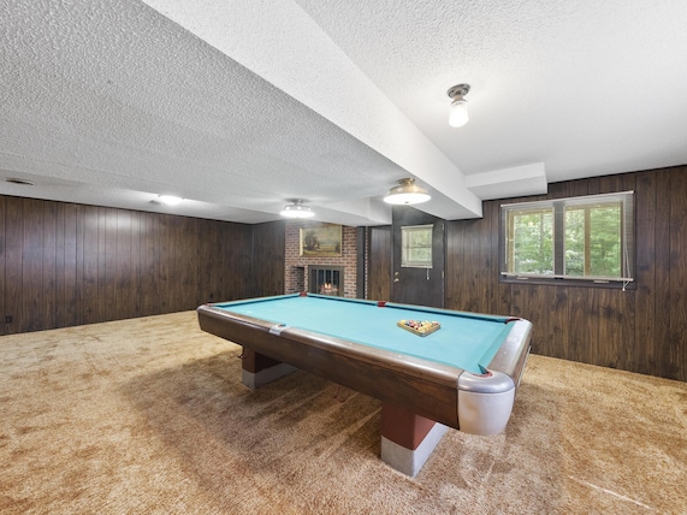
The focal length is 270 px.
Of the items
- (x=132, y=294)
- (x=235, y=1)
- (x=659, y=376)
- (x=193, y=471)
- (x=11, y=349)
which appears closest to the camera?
(x=235, y=1)

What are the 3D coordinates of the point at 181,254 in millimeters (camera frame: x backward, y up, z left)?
(-6309, 72, 3722)

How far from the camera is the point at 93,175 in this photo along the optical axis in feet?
6.95

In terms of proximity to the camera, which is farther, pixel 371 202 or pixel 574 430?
pixel 371 202

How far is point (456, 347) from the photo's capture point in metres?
1.72

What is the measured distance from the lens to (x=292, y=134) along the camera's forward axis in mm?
1460

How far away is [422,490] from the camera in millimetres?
1511

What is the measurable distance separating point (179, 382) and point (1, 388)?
1.57 m

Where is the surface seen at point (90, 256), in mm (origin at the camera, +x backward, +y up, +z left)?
(-5077, 14, 4656)

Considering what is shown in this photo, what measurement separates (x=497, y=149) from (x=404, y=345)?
200 centimetres

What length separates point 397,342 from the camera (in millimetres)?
1795

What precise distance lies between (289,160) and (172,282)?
5.66 meters

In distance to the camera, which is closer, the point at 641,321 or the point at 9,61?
the point at 9,61

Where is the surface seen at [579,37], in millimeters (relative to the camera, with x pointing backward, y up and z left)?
(-1263, 1011, -1085)

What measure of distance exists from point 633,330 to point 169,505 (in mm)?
4502

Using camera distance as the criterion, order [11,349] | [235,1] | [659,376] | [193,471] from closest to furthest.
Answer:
[235,1], [193,471], [659,376], [11,349]

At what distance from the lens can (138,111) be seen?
4.10 feet

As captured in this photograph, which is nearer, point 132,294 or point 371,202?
point 371,202

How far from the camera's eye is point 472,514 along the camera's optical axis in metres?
1.37

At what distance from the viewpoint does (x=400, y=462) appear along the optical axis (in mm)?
1651

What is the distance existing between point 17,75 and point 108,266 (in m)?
5.51

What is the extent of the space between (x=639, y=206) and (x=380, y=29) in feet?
12.0

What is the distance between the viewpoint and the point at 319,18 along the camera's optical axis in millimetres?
1170
